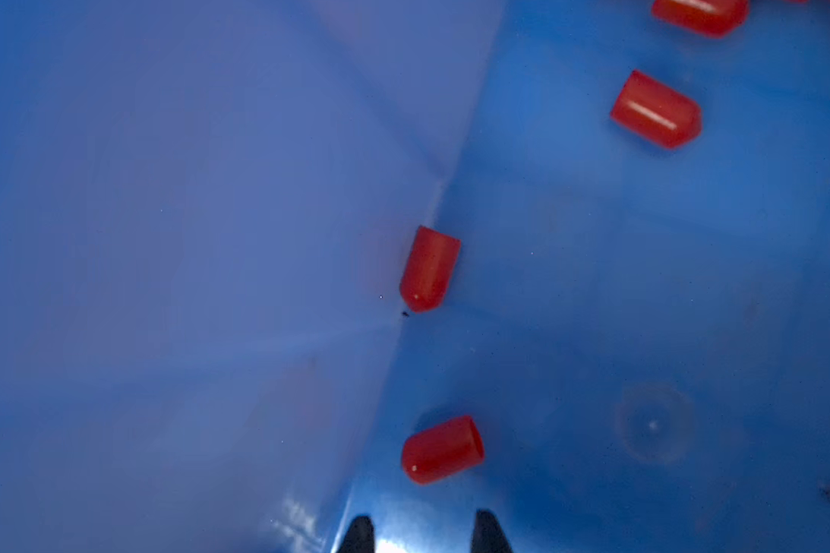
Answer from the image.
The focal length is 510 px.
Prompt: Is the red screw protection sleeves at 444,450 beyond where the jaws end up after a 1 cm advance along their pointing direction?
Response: Yes

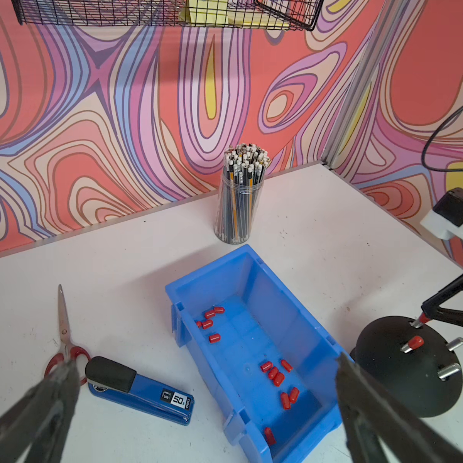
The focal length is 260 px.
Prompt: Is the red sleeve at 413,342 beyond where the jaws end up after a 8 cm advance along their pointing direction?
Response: Yes

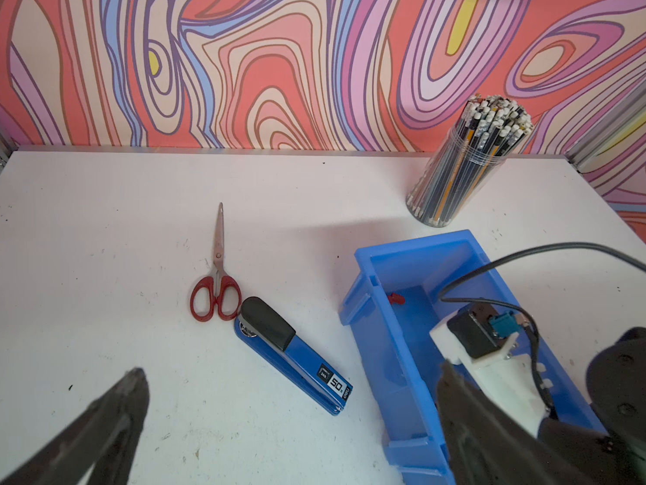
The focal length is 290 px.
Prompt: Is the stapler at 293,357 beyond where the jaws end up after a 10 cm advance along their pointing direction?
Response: Yes

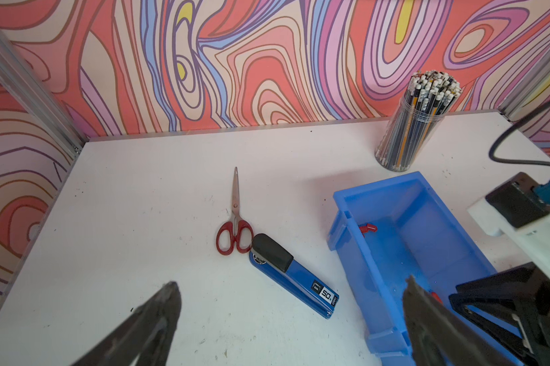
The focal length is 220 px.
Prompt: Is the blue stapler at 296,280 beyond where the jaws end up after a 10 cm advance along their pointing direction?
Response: Yes

